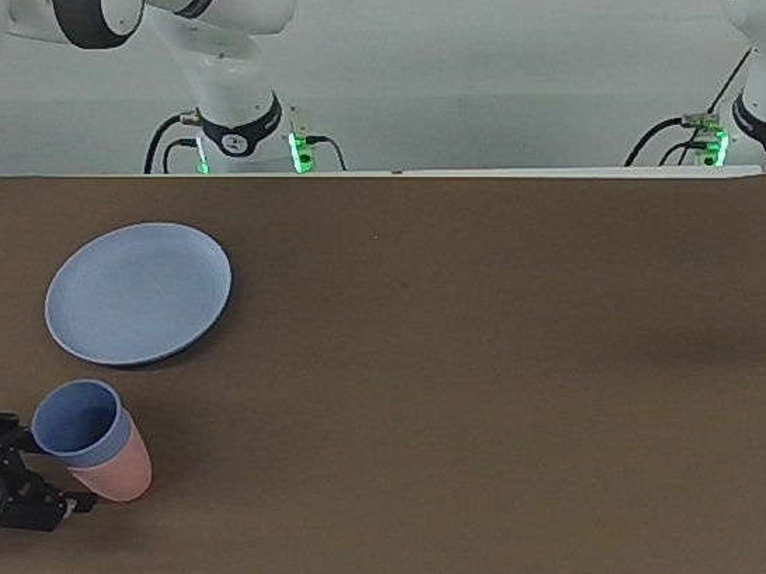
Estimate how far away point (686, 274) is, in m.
1.149
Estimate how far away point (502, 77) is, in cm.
185.9
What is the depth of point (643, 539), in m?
0.928
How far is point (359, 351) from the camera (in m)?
1.065
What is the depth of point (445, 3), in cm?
170.1
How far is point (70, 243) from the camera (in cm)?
115.5
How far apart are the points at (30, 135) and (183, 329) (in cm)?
116.5
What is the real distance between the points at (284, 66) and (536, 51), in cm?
53.5
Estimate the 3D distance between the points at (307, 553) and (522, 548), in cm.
22.8
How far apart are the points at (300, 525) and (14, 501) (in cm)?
27.4
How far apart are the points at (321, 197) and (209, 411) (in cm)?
36.4
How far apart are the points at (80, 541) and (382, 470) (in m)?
0.325
